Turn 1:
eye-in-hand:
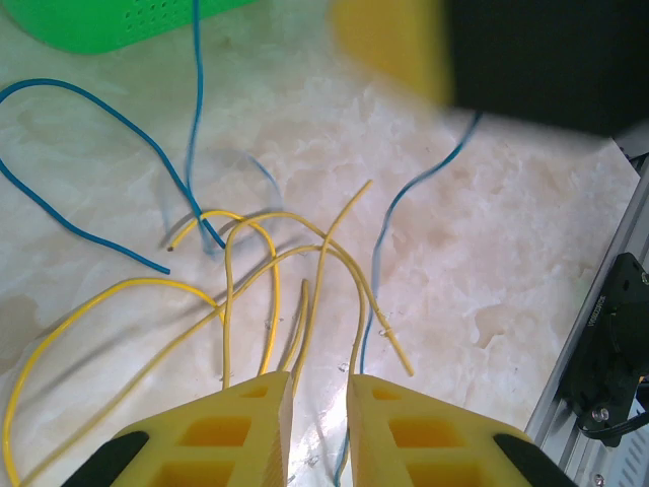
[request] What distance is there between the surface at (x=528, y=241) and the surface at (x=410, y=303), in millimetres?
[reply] Around 155 millimeters
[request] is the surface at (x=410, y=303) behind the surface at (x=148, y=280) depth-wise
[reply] Yep
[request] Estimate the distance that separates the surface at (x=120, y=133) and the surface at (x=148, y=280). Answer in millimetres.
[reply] Around 87 millimeters
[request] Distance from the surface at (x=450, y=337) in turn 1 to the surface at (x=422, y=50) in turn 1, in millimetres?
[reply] Around 251 millimeters
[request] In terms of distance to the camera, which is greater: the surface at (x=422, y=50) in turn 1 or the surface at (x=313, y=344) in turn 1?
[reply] The surface at (x=313, y=344) in turn 1
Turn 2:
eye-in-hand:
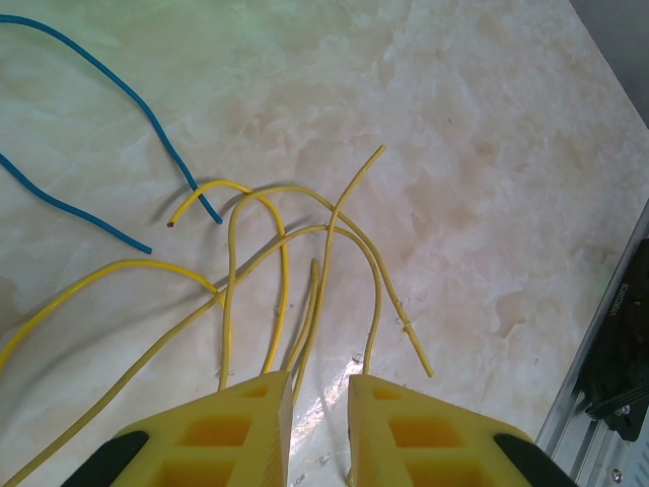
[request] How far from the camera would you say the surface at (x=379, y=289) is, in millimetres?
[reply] Around 241 millimeters
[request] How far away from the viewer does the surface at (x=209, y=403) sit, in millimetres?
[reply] Around 74 millimeters
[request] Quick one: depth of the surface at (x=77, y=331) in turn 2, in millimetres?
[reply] Around 169 millimeters
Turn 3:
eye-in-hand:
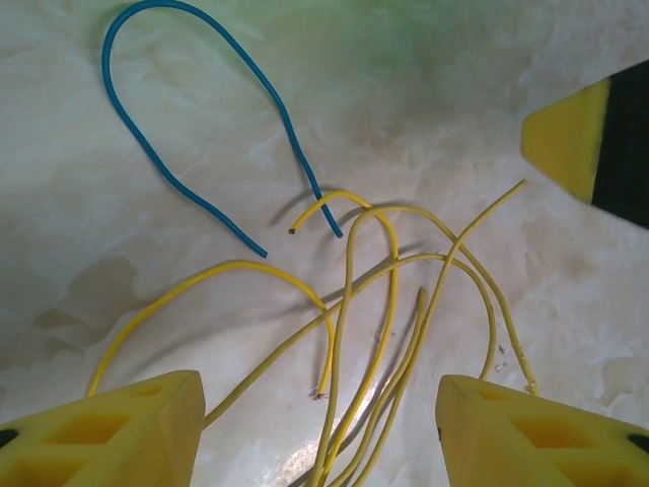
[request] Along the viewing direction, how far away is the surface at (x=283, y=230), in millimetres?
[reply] Around 188 millimeters
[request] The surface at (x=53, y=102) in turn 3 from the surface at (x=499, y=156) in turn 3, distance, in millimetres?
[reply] Around 238 millimeters
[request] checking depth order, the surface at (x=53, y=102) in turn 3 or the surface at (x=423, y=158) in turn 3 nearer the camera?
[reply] The surface at (x=53, y=102) in turn 3
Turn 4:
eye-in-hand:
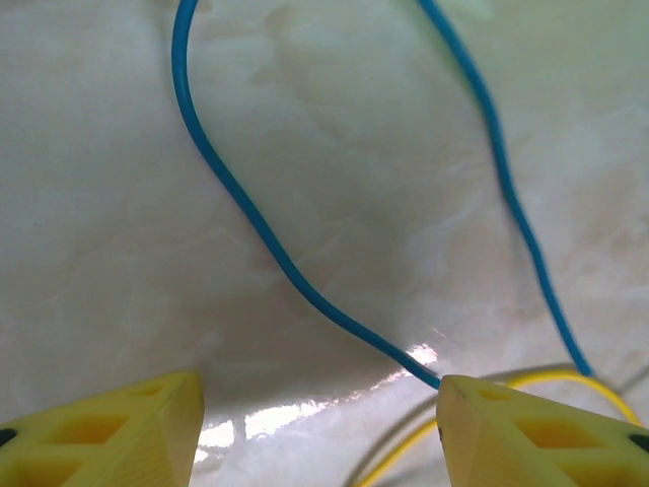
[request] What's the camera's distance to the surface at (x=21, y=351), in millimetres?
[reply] Around 88 millimeters
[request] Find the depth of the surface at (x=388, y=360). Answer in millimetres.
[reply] Around 108 millimeters
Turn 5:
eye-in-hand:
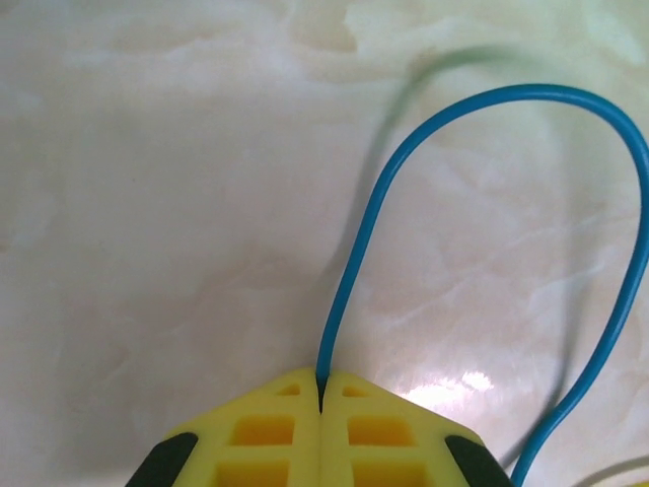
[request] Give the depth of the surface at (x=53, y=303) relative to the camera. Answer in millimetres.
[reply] Around 85 millimeters
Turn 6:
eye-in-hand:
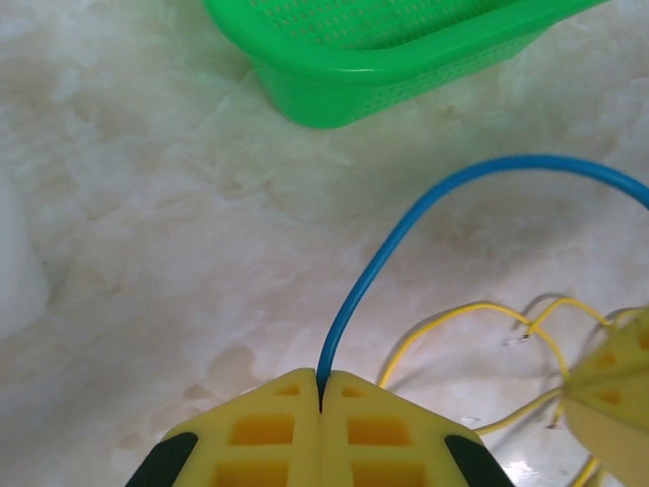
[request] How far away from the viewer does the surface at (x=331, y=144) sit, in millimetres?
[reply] Around 251 millimeters
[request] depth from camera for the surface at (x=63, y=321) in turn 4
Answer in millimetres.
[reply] Around 89 millimeters
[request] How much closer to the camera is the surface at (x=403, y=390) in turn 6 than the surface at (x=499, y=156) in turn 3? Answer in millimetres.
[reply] 36 millimeters
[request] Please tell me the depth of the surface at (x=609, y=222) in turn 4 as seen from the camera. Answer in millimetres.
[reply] Around 118 millimeters
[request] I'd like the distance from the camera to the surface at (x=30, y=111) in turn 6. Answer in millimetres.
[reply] Around 236 millimeters
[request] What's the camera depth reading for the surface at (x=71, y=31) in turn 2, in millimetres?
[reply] Around 193 millimeters
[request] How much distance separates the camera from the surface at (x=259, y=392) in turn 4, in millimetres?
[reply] Around 101 millimeters
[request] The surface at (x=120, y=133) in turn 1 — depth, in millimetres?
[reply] Around 225 millimeters
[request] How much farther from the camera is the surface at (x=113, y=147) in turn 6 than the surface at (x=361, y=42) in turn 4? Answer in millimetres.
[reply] 140 millimeters
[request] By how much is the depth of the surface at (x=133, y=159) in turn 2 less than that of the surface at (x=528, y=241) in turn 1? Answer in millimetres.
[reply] 167 millimeters
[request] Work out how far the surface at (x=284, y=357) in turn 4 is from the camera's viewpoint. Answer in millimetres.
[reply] Around 102 millimeters
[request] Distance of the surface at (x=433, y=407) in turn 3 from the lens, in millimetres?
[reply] Around 205 millimeters
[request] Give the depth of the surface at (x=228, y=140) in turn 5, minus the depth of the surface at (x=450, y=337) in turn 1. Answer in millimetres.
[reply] -207 millimeters
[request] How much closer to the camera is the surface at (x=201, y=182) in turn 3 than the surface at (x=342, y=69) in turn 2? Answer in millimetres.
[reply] 90 millimeters
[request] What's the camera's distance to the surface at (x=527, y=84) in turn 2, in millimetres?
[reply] Around 365 millimeters
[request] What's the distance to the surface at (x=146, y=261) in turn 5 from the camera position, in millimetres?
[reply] Around 86 millimeters
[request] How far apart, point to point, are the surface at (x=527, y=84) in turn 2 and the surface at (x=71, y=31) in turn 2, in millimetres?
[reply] Around 362 millimeters
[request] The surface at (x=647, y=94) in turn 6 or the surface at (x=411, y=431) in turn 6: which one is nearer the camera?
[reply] The surface at (x=411, y=431) in turn 6
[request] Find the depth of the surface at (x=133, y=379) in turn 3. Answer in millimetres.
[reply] Around 155 millimeters
